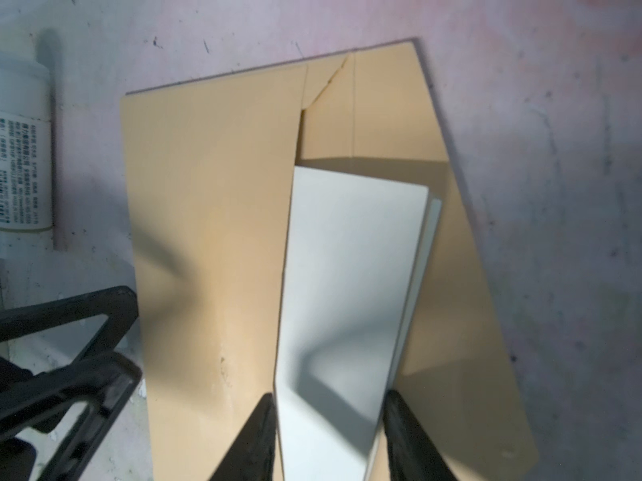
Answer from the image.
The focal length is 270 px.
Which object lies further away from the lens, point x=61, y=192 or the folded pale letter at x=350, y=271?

point x=61, y=192

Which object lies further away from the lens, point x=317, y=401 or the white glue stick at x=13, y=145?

the white glue stick at x=13, y=145

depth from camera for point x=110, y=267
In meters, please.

Estimated at 0.151 meters.

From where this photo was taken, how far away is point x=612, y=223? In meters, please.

Estimated at 0.067 meters.

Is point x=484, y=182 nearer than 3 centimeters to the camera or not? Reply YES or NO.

NO

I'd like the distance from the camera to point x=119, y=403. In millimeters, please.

Depth: 95 millimeters.

